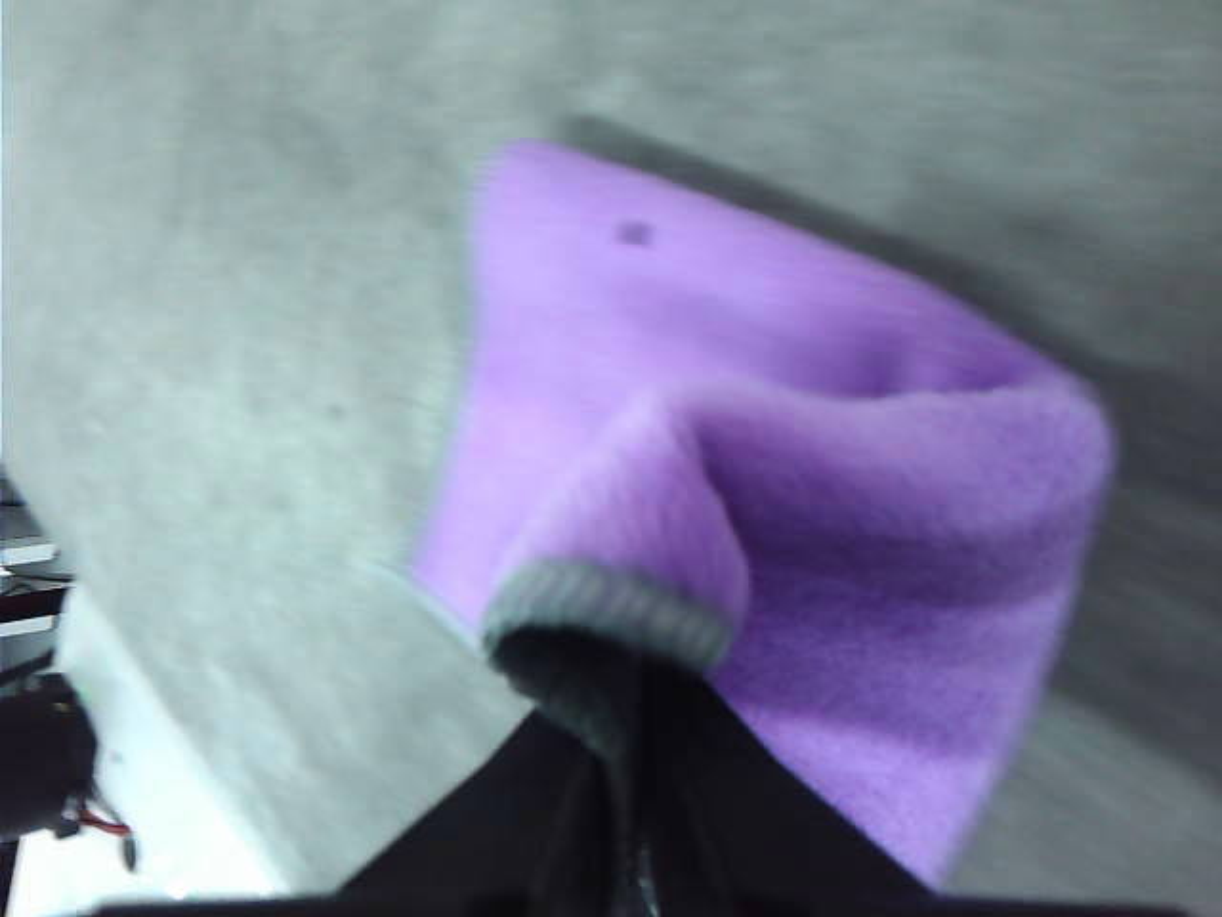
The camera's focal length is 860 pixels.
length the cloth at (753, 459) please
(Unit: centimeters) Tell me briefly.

I'd guess 13.1 centimeters.

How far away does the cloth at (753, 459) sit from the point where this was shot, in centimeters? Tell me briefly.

It's 12.8 centimeters away.

